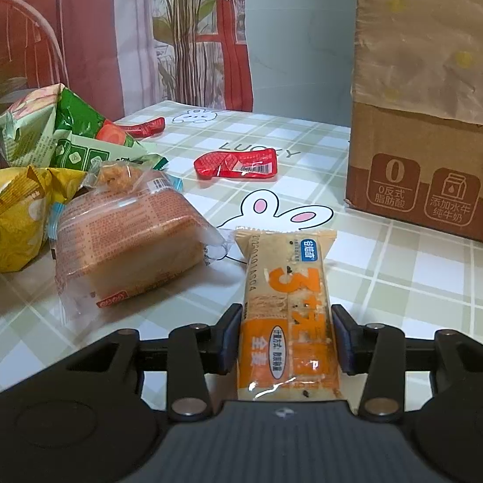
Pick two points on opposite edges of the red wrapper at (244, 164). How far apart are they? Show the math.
Physical span ≈ 7.8 cm
Edge pixels: (195, 168), (276, 162)
Apparent span = √((276 - 195)² + (168 - 162)²) = 81 px
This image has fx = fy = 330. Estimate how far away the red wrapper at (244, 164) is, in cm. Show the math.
Distance = focal length × physical span / apparent span = 330 × 7.8 / 81 = 31.8 cm
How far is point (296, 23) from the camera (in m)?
1.010
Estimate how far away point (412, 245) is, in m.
0.219
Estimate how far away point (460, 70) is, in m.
0.160
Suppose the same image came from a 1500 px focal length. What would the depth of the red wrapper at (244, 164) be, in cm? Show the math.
Distance = focal length × physical span / apparent span = 1500 × 7.8 / 81 = 144.4 cm
